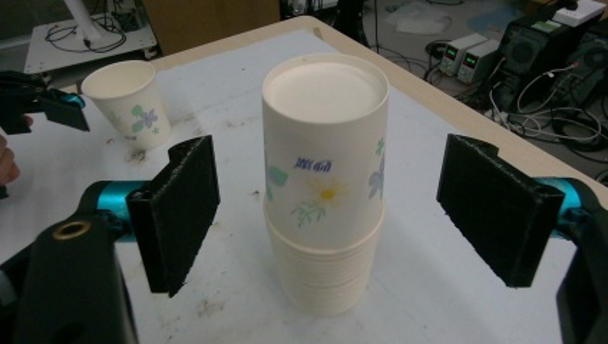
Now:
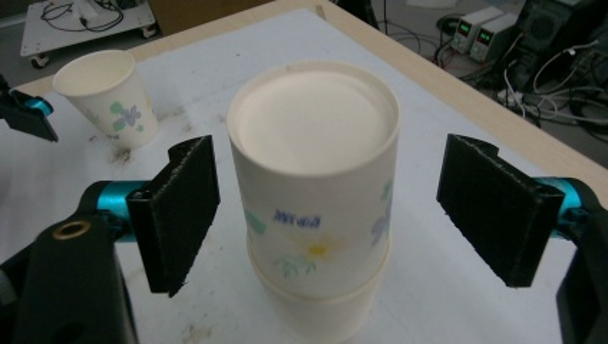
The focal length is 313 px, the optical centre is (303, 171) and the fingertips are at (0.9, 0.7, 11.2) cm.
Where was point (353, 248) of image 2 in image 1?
[355, 196]
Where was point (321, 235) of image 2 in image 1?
[331, 180]
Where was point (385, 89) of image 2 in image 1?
[377, 73]
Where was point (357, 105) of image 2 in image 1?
[357, 84]
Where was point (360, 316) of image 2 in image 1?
[359, 286]
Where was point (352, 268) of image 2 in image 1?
[353, 217]
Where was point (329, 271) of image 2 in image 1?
[335, 218]
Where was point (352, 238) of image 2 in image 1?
[354, 185]
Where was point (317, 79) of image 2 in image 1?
[325, 68]
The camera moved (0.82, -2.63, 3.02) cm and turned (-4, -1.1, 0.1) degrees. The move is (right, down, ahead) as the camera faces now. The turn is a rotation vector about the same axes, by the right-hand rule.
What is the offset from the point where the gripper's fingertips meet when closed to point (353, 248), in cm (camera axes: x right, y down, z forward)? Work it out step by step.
In image 1: (355, 196)
Lens distortion: small
Corrected for the turn = (355, 196) rotated by (4, 1.1, -0.1) degrees = (361, 174)
Shift in y = 174 - 248 = -74 px
Pixels from centre = 174 - 171 = 3 px
Depth = (focal length * move down - pixels from centre * move ahead) / shift = (313 * (-2.63) - 3 * 3.02) / (-74) = (-823.19 - 9.06) / (-74) = -832.25 / (-74) = 11.2 cm
Right of the camera = (x - centre x) * depth / focal length = (353 - 303) * 11.2 / 313 = 1.8 cm
Down from the camera = (y - centre y) * depth / focal length = (248 - 171) * 11.2 / 313 = 2.8 cm
From the fingertips = (right, down, depth) - fingertips = (1.8, 2.8, 11.2) - (0.9, 0.7, 11.2) = (0.9, 2.1, 0.0) cm
Would the fingertips close on that exact spot? no
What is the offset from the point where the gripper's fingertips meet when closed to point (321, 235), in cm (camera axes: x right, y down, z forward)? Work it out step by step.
In image 1: (331, 180)
Lens distortion: small
Corrected for the turn = (331, 180) rotated by (4, 1.1, -0.1) degrees = (337, 158)
Shift in y = 158 - 235 = -77 px
Pixels from centre = 158 - 171 = -13 px
Depth = (focal length * move down - pixels from centre * move ahead) / shift = (313 * (-2.63) - (-13) * 3.02) / (-77) = (-823.19 - (-39.26)) / (-77) = -783.93 / (-77) = 10.2 cm
Right of the camera = (x - centre x) * depth / focal length = (321 - 303) * 10.2 / 313 = 0.6 cm
Down from the camera = (y - centre y) * depth / focal length = (235 - 171) * 10.2 / 313 = 2.1 cm
From the fingertips = (right, down, depth) - fingertips = (0.6, 2.1, 10.2) - (0.9, 0.7, 11.2) = (-0.3, 1.4, -1.0) cm
Would the fingertips close on that exact spot? maybe
